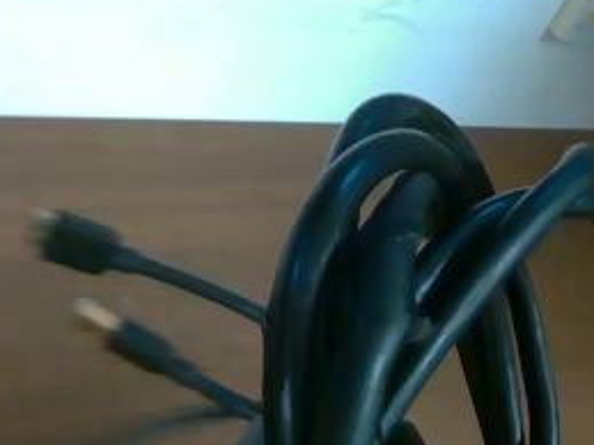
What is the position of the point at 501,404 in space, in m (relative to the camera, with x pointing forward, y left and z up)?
(0.119, -0.033, -0.029)

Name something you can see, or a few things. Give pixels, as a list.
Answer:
- cables (372, 356)

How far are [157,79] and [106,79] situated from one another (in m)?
0.043

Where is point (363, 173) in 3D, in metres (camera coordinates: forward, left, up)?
(0.087, -0.008, 0.006)

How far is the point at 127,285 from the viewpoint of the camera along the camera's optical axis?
549 mm

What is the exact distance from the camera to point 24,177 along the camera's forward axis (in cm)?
58.5

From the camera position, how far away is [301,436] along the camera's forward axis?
8.2cm

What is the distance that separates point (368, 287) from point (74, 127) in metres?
0.601

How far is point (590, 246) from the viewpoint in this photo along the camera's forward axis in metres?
0.784

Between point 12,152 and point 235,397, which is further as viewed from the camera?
point 12,152

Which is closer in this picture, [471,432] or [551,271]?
[471,432]

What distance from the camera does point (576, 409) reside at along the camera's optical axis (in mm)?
613

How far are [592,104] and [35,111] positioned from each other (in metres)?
0.668

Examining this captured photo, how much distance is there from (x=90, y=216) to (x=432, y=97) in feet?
1.308

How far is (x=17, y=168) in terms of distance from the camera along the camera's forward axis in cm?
59.0

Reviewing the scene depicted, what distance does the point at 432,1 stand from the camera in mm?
693

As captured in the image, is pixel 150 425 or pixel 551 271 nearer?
pixel 150 425

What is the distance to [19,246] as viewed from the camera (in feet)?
1.773
